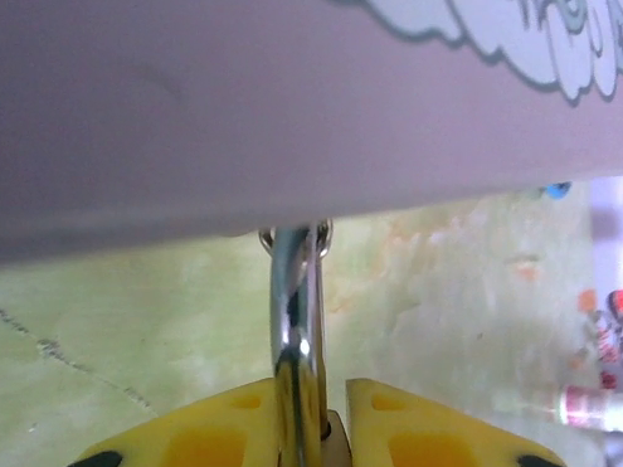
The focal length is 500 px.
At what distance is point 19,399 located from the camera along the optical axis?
0.273 ft

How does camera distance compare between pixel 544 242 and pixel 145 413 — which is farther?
pixel 544 242

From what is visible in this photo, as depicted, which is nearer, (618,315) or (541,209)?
(541,209)

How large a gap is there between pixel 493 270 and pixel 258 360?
0.605ft

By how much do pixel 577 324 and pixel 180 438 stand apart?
0.447m

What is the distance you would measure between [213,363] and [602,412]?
34.1 cm

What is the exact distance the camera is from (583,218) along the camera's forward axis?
486mm

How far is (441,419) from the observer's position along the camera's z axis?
0.241 ft

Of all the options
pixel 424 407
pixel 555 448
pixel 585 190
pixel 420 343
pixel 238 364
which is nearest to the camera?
pixel 424 407

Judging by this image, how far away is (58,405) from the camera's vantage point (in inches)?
3.47

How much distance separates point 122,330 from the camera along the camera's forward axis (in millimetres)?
98

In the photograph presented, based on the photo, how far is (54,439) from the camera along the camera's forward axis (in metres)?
0.087

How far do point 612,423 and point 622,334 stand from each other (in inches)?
10.45

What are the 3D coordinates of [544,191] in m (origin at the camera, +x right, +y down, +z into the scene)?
(0.174, -0.031, 0.368)

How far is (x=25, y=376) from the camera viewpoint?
0.276 feet

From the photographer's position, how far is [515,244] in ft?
1.004

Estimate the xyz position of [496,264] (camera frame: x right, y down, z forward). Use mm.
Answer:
(103, 17, 276)
